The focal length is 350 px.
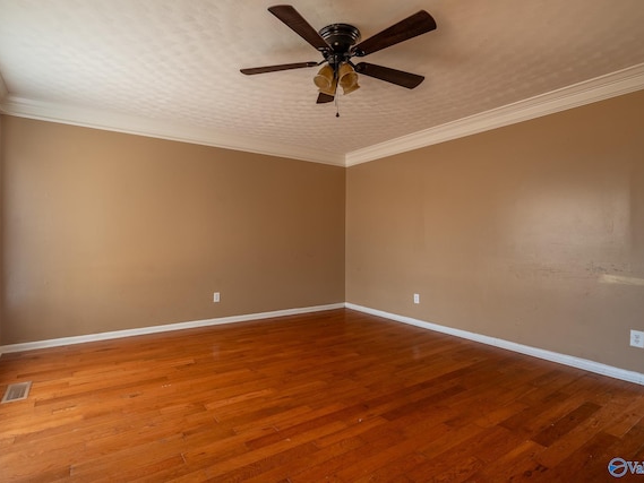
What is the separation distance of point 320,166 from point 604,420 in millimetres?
4120

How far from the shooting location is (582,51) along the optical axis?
2.39m

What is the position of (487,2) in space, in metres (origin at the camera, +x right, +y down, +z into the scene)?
(0.90, -1.30, 1.91)

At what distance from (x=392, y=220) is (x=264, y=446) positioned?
11.2 feet

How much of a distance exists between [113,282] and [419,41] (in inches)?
143

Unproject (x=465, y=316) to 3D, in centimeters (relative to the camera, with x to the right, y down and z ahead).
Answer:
(157, 82, 383)

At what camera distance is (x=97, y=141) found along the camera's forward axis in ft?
11.7

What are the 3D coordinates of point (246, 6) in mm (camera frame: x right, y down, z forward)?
(-422, -1309, 1922)

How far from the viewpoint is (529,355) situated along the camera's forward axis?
3270 mm

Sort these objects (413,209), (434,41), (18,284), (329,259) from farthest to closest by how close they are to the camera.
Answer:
(329,259), (413,209), (18,284), (434,41)

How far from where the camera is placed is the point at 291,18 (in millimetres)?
1705

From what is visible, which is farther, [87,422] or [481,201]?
[481,201]

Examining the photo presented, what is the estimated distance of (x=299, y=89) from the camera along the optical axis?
2.98m

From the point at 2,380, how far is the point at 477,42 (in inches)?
163

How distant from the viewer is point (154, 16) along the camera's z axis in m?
2.01

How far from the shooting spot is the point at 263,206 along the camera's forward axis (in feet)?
15.2

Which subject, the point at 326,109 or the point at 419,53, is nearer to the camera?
the point at 419,53

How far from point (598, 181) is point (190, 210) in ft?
13.1

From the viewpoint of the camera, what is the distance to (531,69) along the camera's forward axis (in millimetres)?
2657

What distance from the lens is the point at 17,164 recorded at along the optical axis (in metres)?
3.21

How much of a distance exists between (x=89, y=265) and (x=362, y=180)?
3.60 meters

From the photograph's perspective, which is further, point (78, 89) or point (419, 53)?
point (78, 89)

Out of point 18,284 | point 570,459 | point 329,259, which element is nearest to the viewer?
point 570,459
